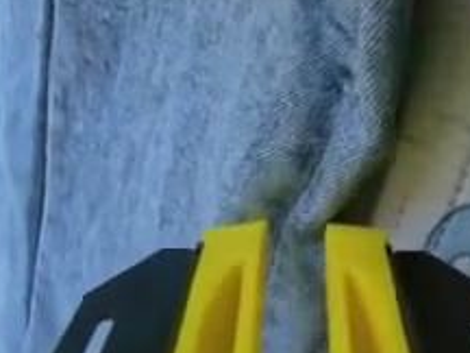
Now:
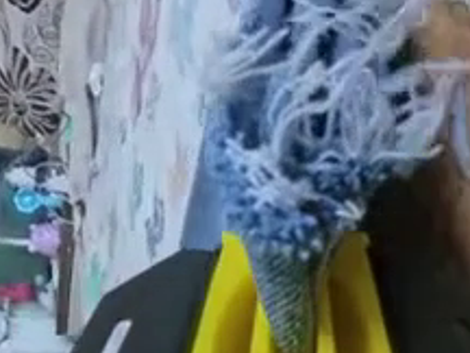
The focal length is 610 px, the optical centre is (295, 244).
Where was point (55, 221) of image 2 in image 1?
out of view
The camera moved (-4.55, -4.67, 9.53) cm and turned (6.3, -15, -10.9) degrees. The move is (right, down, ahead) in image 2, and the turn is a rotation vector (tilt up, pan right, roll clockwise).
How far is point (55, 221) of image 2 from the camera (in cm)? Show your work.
In image 1: out of view, so can't triangulate
Depth by eye: about 189.7 cm
